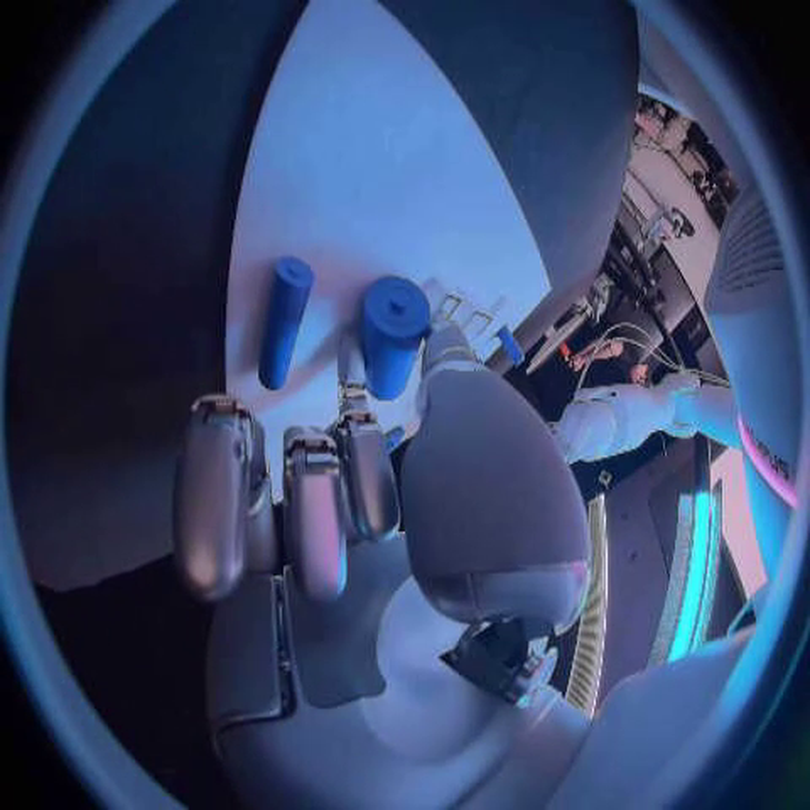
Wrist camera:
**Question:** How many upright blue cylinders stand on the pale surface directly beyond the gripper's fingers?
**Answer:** There are two upright blue cylinders.

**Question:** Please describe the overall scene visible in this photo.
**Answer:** A robotic hand with rounded metallic grey fingers reaches towards blue cylindrical objects on a pale surface. The view is circular and strongly distorted, with dark areas on the left and a cluttered background containing cables and equipment on the right.

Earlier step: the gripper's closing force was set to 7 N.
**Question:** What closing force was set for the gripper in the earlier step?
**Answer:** The gripper's closing force was set to 7 N.

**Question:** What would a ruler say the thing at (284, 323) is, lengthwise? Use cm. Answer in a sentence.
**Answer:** In real life, the thing at (284, 323) is about 5 cm long.

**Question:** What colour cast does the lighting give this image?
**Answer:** A blue to purple cast.

